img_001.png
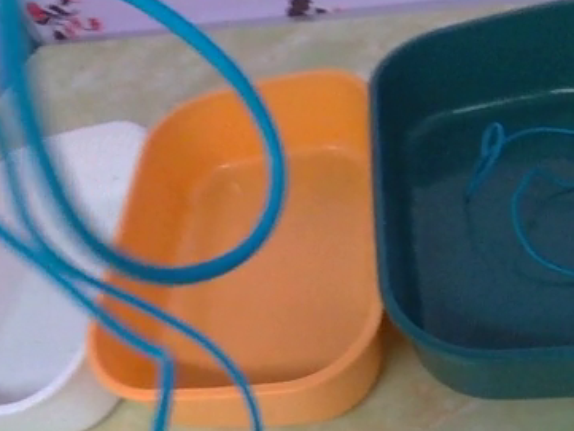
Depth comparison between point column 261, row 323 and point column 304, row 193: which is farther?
Point column 304, row 193.
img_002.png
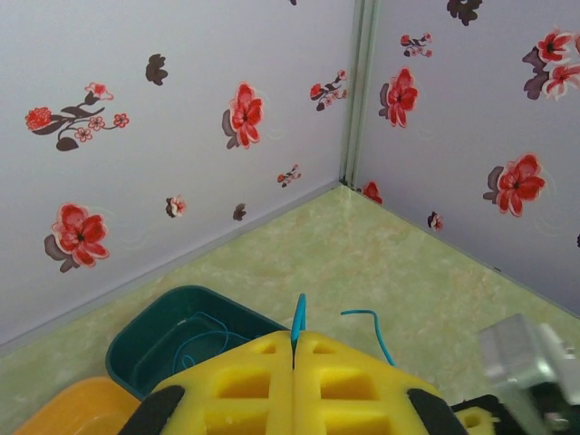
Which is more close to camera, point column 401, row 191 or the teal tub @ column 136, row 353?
The teal tub @ column 136, row 353.
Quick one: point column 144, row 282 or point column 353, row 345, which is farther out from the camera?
Point column 144, row 282.
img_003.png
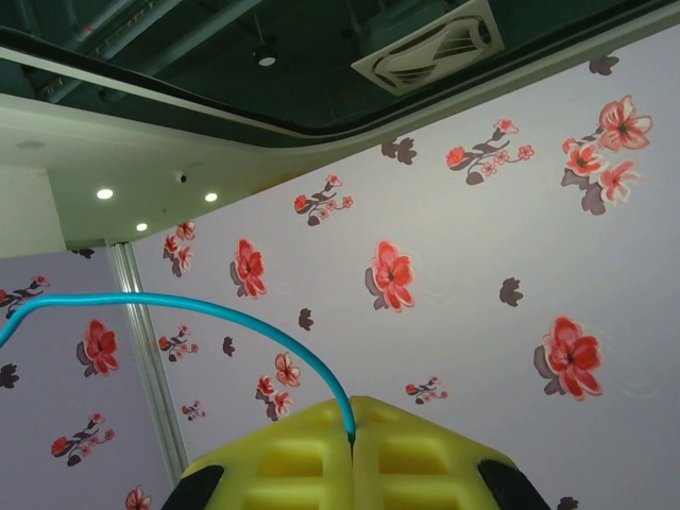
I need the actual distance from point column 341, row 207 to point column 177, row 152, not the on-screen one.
270.8 cm.
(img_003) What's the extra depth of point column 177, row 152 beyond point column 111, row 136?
49.5 cm.
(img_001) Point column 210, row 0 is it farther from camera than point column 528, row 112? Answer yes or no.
Yes.
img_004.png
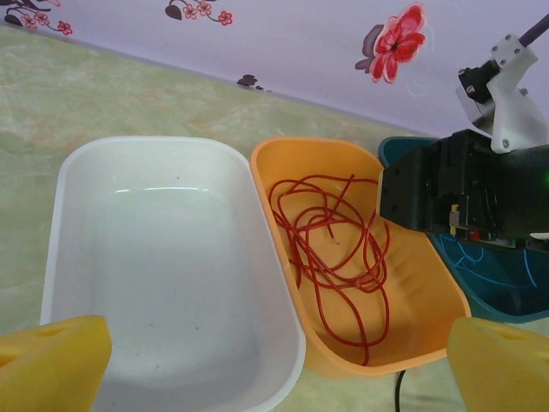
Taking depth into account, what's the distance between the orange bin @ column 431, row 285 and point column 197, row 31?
46.5 cm.
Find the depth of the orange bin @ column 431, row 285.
32.6 cm.
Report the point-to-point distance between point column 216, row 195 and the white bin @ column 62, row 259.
16.7 cm.
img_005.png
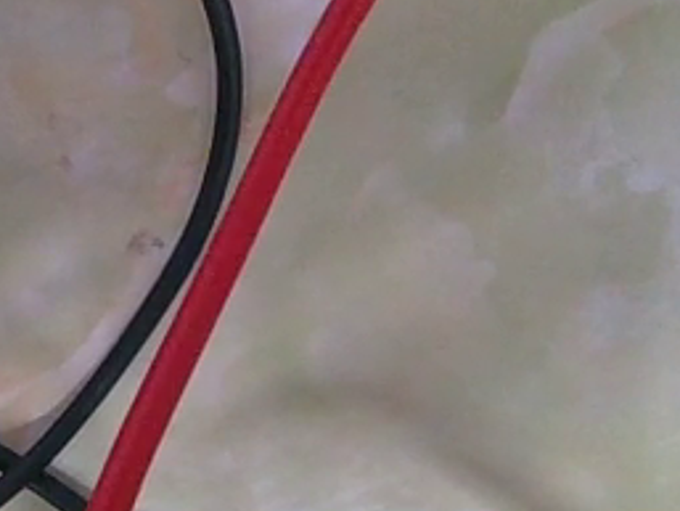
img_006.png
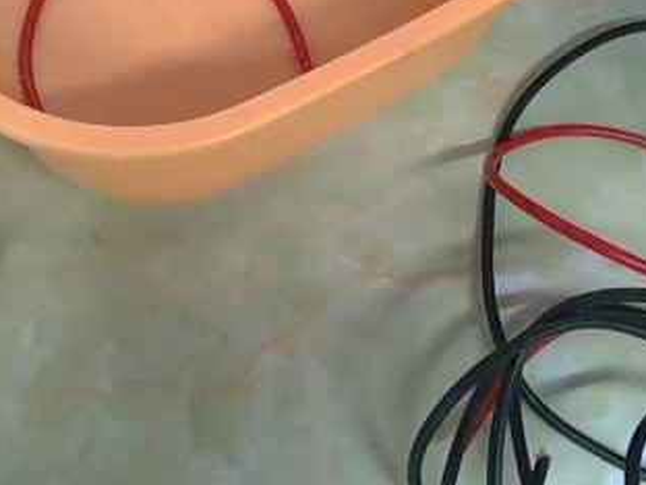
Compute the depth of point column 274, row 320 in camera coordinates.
21.0 cm.
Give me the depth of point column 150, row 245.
21.3 cm.
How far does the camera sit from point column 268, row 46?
22.5 cm.
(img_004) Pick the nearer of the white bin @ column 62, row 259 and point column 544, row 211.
Point column 544, row 211.
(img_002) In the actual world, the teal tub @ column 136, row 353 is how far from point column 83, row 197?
23.8 cm.
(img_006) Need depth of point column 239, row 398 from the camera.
20.4 cm.
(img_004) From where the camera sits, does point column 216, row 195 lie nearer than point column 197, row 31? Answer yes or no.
Yes.
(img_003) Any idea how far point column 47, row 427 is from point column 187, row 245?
41.9 cm.
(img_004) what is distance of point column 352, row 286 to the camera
34.5 cm.
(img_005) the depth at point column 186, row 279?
13.3 cm.
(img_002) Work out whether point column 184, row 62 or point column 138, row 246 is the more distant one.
Point column 138, row 246.
